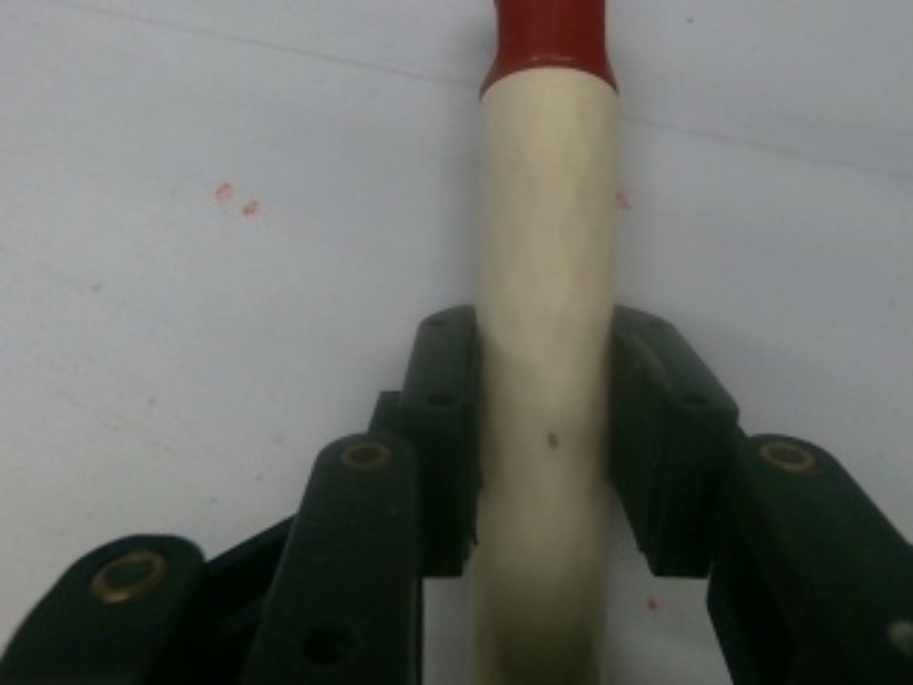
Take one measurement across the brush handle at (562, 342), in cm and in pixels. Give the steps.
Real span ≈ 1.8 cm
Opposite edges: (482, 341), (608, 343)
Apparent span = √((608 - 482)² + (343 - 341)²) = 126 px
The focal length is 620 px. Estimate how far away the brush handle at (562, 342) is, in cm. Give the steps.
Depth = focal length · real span / apparent span = 620 · 1.8 / 126 = 8.9 cm
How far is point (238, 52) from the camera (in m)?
0.13
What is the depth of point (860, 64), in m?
0.13
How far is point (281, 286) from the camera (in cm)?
11.8
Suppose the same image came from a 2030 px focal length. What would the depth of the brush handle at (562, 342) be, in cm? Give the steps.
Depth = focal length · real span / apparent span = 2030 · 1.8 / 126 = 29.0 cm
